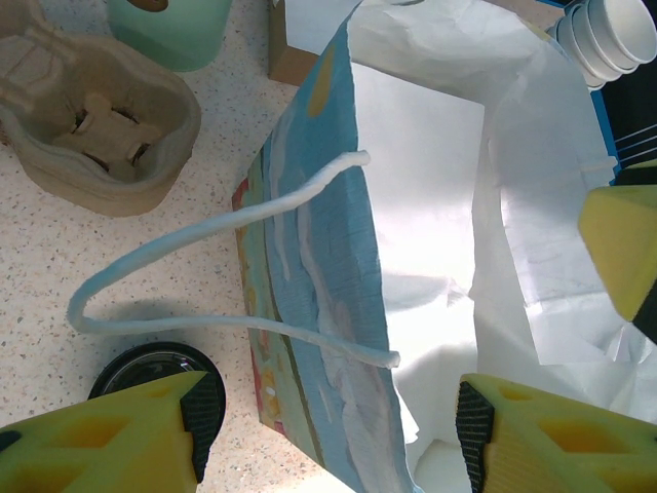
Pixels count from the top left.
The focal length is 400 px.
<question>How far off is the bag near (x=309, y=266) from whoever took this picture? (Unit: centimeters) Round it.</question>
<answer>18 centimeters</answer>
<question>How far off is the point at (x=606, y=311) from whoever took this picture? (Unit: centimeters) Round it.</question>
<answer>20 centimeters</answer>
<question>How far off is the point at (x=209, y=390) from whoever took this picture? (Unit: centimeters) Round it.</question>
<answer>9 centimeters</answer>
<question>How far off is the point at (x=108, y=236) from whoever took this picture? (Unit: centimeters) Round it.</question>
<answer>33 centimeters</answer>
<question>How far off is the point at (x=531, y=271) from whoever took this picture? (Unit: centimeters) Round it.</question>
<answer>22 centimeters</answer>
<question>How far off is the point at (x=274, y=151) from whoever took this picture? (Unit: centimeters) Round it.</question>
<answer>23 centimeters</answer>
